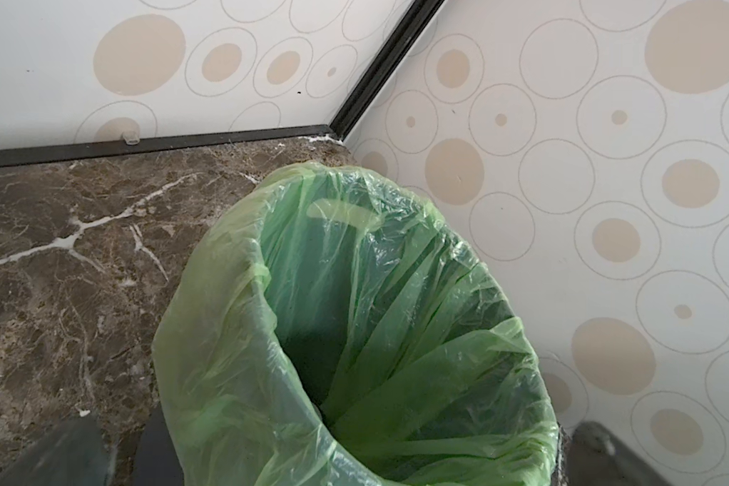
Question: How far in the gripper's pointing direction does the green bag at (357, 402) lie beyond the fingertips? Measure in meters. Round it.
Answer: Something like 0.21 m.

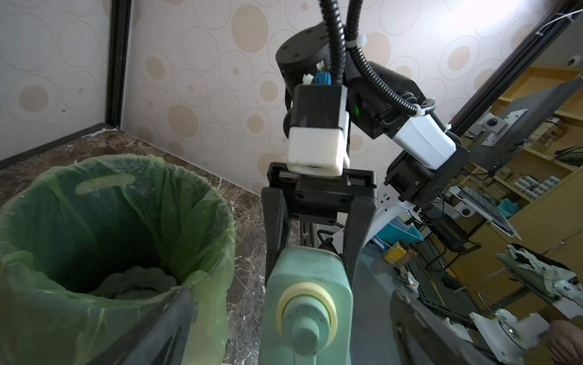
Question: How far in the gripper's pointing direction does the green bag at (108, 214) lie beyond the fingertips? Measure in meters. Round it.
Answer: Something like 0.18 m.

